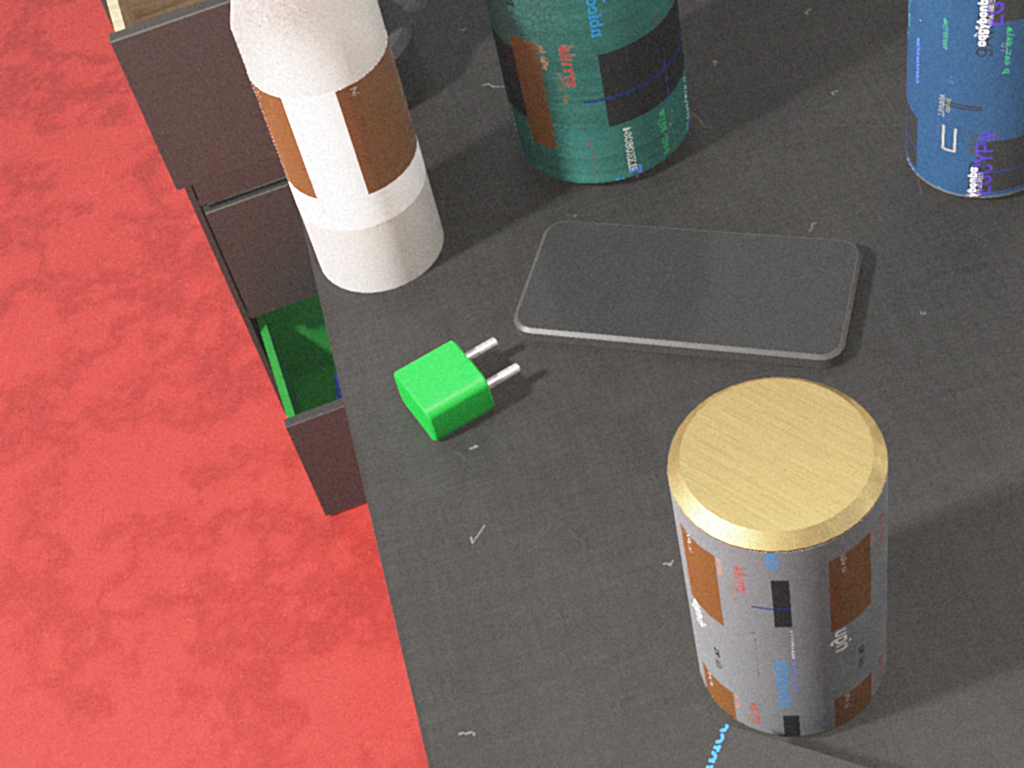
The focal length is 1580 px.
Operator: dist the charger at (449, 387) to point (871, 389), in centimeters?
Robot: 17.2 cm
Operator: I'm trying to tell which is farther from the camera, the can at (784, 551) or point (969, 208).
Robot: That would be point (969, 208).
Operator: camera to the charger at (449, 387) distance pls
[centimeters]
Robot: Its depth is about 65.3 cm.
Operator: Depth-wise, point (750, 711) or point (871, 389): which comes first?
Robot: It looks like point (750, 711) is nearer.
Operator: How far from the camera would you say point (493, 676) is, in centimeters?
Robot: 58.6 cm from the camera.
Operator: Along the viewing direction, how far away is point (297, 735), in centimeters?
Robot: 150.9 cm, roughly.
Operator: Camera distance of point (865, 704), in centimeters?
Robot: It's 54.6 cm away.
